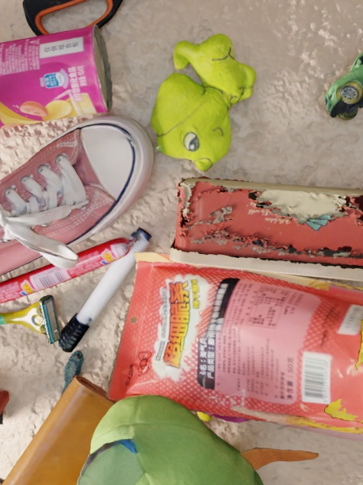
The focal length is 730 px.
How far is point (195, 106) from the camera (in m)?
0.581
